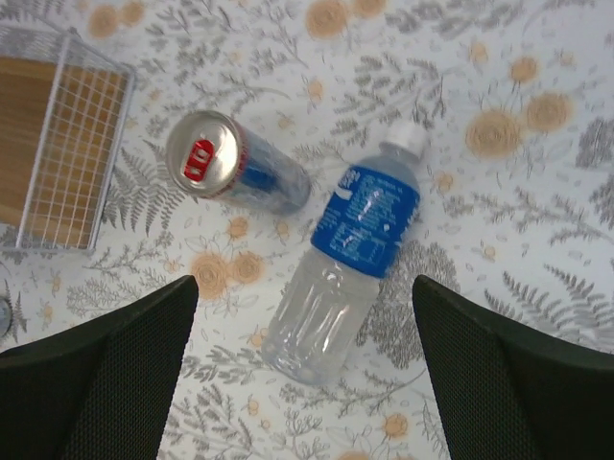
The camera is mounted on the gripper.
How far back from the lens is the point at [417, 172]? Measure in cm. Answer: It's about 31.3 centimeters away.
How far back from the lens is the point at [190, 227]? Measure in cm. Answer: It's about 37.5 centimeters away.
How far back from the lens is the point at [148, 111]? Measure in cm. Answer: It's about 39.6 centimeters away.
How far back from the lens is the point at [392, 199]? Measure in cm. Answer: It's about 26.0 centimeters away.
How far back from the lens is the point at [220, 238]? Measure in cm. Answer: It's about 36.4 centimeters away.
